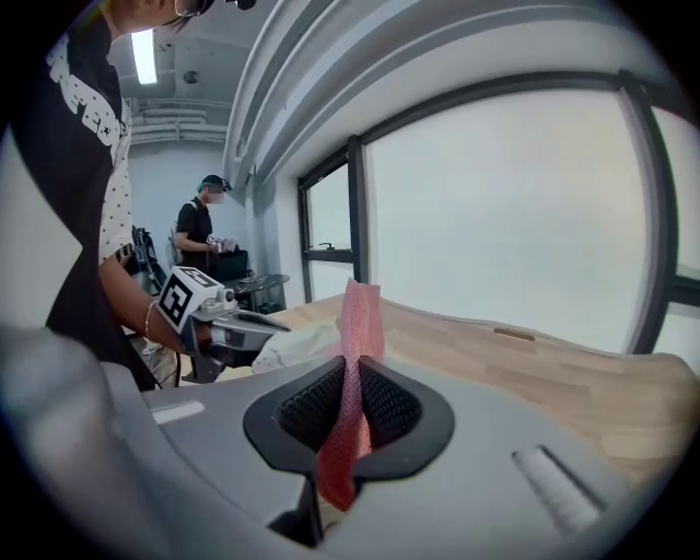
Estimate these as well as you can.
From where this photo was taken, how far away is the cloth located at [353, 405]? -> 9.1 centimeters.
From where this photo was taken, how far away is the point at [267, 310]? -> 195.5 centimeters.
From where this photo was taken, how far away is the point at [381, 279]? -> 120.2 centimeters.
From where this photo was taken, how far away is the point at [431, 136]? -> 70.9 centimeters.
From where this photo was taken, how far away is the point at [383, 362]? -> 9.1 centimeters.
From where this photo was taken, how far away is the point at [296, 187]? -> 170.4 centimeters.
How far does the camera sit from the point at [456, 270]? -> Maybe 78.7 centimeters.
